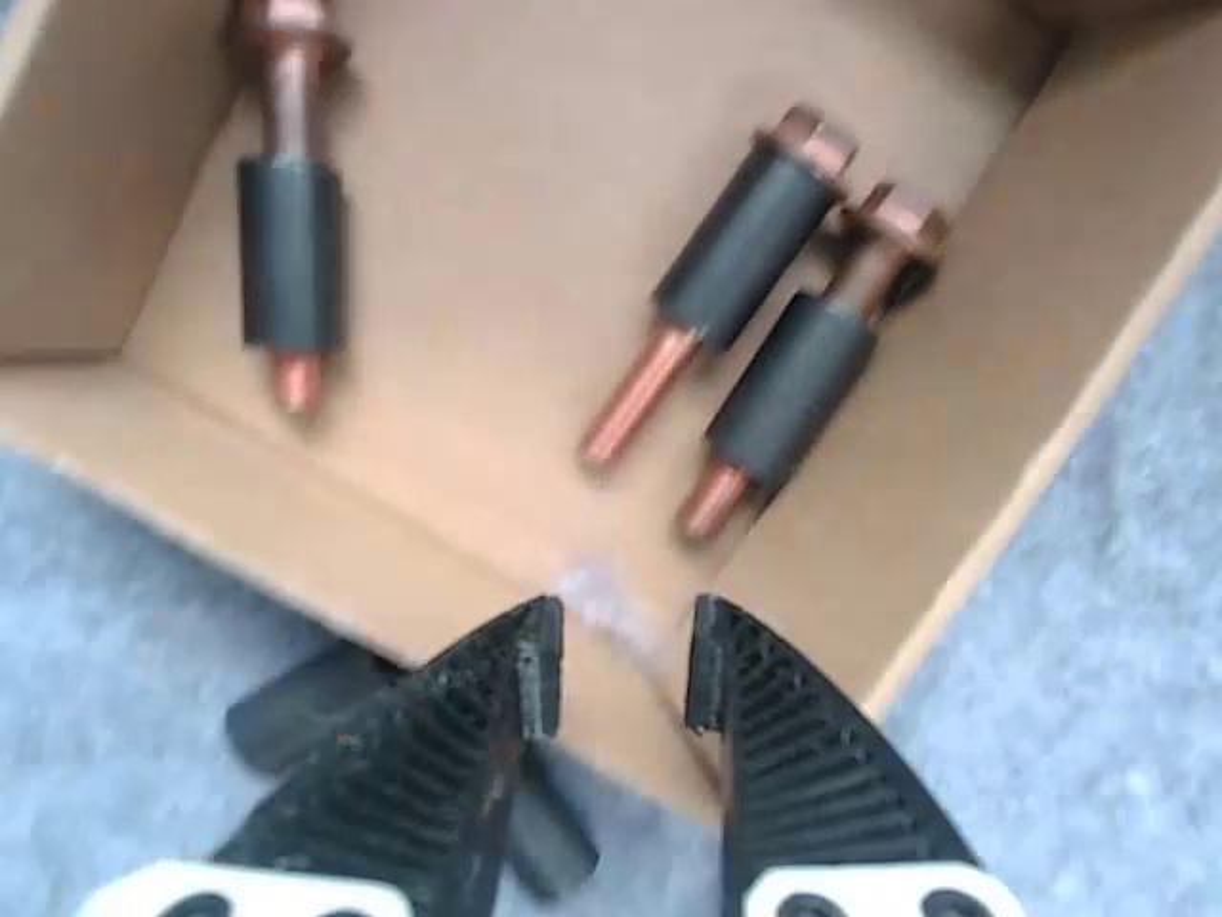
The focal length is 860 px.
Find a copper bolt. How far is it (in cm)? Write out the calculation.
Location: (722, 488)
Edges: (688, 538), (738, 468)
Size in pixels = √((738 - 688)² + (538 - 468)²) = 86 px
True size ≈ 1.7 cm
Distance from the camera = focal length · true size / size in pixels = 860 · 1.7 / 86 = 17.0 cm
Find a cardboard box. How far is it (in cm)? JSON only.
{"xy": [531, 148], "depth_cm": 16.4}
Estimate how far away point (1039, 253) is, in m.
0.14
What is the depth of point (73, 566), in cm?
17.9
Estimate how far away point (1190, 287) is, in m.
0.17
